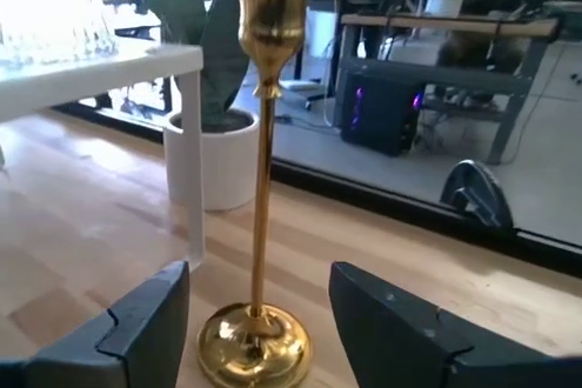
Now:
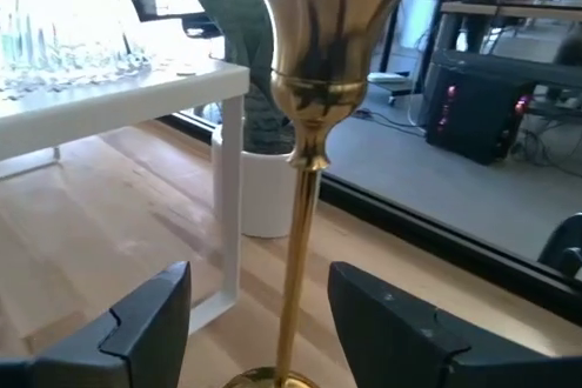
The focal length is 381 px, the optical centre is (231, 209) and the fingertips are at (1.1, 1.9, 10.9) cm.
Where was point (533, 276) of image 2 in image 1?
[434, 211]
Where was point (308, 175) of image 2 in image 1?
[267, 102]
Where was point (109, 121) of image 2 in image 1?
[91, 88]
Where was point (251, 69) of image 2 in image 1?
[203, 49]
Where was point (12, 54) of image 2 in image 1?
out of view
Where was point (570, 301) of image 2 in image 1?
[462, 225]
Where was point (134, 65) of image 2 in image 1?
[101, 48]
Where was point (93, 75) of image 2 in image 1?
[71, 55]
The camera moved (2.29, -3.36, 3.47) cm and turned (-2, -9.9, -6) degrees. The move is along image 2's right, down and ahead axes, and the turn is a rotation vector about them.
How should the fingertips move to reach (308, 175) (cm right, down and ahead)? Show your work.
Match in image 1: (267, 102)
Lens distortion: small
Corrected for the turn = (267, 102) rotated by (2, 9.9, 6) degrees = (348, 92)
Parallax in y = 92 - 175 = -83 px
Pixels from centre = 92 - 209 = -117 px
Depth = (focal length * move down - pixels from centre * move ahead) / parallax = (381 * (-3.36) - (-117) * 3.47) / (-83) = (-1280.16 - (-405.99)) / (-83) = -874.17 / (-83) = 10.5 cm
Right of the camera = (x - centre x) * depth / focal length = (308 - 231) * 10.5 / 381 = 2.1 cm
Down from the camera = (y - centre y) * depth / focal length = (175 - 209) * 10.5 / 381 = -0.9 cm
Offset = (right, down, depth) - fingertips = (2.1, -0.9, 10.5) - (1.1, 1.9, 10.9) = (1.0, -2.8, -0.4) cm
Between the fingers? no
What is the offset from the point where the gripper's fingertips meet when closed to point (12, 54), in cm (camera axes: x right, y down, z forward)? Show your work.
Match in image 1: out of view, so can't triangulate
Depth by eye: about 16.4 cm
Right of the camera: about -9.6 cm
Down from the camera: about -6.7 cm
Offset = (right, down, depth) - fingertips = (-9.6, -6.7, 16.4) - (1.1, 1.9, 10.9) = (-10.7, -8.6, 5.5) cm
Between the fingers? no
